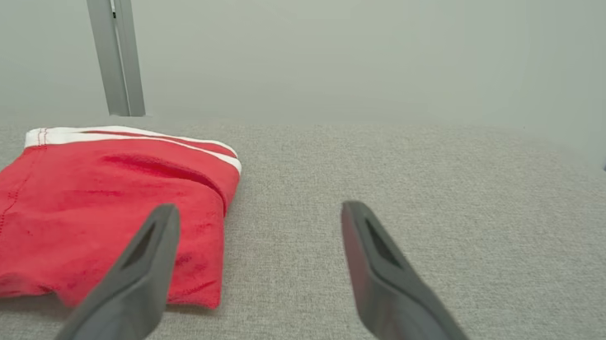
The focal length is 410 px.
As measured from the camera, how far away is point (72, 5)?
0.662 metres

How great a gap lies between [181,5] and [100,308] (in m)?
0.706

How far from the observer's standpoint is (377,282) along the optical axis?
0.276 ft

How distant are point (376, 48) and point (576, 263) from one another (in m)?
0.529

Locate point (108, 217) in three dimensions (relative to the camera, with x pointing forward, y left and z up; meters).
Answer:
(0.226, 0.115, -0.029)

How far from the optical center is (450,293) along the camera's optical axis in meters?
0.260

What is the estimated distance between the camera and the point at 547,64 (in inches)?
31.13

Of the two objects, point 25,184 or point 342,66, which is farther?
point 342,66

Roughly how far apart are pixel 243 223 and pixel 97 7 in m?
0.588

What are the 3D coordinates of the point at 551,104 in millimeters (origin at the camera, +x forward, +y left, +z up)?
(832, -464, 121)

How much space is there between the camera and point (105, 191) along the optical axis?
243mm

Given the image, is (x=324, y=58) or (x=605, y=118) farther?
(x=605, y=118)

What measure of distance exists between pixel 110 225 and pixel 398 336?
193 millimetres

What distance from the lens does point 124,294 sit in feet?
0.239

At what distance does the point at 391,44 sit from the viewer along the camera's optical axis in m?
0.748

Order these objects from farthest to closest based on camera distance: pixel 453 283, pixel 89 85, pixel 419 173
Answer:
pixel 89 85 → pixel 419 173 → pixel 453 283

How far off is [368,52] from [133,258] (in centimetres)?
72.0

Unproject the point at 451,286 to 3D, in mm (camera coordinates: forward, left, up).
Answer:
(264, -91, -73)

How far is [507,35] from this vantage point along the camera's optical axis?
757 millimetres

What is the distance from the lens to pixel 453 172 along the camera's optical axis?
0.395 m

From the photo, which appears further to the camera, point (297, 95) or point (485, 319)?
point (297, 95)

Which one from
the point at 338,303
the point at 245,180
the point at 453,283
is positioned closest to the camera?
the point at 338,303

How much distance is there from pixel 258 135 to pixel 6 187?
24.3 centimetres
